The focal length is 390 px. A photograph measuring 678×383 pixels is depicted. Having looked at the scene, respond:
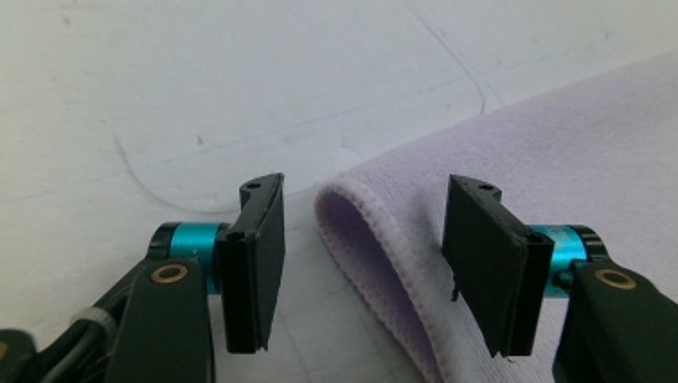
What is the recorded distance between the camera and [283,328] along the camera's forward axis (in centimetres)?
9.9

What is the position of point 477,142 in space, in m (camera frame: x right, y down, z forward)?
(0.050, -0.018, 0.142)

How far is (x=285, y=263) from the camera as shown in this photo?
10.8 cm

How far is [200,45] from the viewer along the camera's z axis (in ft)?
0.477

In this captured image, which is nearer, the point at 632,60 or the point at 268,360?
the point at 268,360

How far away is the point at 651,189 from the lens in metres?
0.163

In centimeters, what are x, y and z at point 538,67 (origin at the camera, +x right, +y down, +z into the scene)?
(9.8, -6.1, 19.3)

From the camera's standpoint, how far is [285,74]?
14.8 cm

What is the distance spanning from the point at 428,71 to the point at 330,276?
0.107m

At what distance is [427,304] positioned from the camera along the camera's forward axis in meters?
0.089

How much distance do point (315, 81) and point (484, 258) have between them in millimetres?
96

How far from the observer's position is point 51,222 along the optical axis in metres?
0.098

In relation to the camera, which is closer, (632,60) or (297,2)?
(297,2)

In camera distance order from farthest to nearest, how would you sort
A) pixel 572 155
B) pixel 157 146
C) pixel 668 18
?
pixel 668 18 > pixel 572 155 > pixel 157 146

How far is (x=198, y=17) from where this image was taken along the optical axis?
15.4 centimetres

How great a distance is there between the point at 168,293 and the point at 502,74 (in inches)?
6.85

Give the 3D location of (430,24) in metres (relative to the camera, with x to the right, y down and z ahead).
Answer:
(0.045, -0.082, 0.191)

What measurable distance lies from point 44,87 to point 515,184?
15.8cm

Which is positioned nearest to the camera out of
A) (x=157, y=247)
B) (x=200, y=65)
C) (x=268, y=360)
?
(x=157, y=247)

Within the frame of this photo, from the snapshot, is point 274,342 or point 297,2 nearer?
point 274,342

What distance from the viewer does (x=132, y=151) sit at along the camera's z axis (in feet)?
0.376

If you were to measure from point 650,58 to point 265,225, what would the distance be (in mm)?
253

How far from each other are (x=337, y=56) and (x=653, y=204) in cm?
13.9
